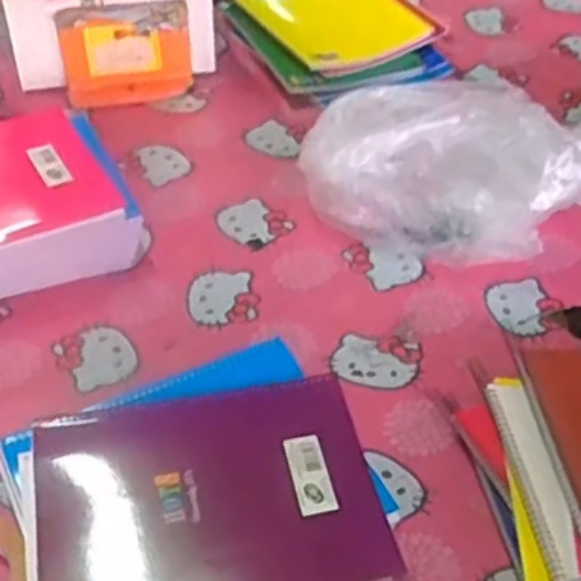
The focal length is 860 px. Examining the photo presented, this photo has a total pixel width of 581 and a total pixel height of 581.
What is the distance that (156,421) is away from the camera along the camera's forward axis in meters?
0.69

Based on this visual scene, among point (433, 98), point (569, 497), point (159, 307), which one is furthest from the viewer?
point (433, 98)

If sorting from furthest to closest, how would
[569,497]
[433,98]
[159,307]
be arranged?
1. [433,98]
2. [159,307]
3. [569,497]

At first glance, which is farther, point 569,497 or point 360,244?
point 360,244

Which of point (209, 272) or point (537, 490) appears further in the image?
point (209, 272)

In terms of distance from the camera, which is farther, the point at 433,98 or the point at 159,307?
the point at 433,98

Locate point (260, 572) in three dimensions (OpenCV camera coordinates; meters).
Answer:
(-0.022, 0.204, 0.598)

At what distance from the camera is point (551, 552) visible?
24.64 inches

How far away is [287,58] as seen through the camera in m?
1.22

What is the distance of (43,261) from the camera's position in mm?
840

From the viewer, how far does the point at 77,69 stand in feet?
3.79

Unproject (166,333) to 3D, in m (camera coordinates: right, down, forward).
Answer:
(-0.122, 0.044, 0.847)

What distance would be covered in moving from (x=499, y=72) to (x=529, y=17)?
7.07 inches

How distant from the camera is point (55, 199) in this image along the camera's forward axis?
2.873 ft

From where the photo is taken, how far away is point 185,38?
1.16m

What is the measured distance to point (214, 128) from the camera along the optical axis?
1.13 m

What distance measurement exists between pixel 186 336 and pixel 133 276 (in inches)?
4.23

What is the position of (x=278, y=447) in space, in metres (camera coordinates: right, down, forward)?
(-0.010, 0.124, 0.665)

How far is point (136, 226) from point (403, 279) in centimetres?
28.5

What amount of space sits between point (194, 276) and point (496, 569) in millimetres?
434

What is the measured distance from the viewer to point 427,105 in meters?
0.98

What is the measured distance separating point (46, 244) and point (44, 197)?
0.07m

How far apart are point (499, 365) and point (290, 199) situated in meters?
0.35
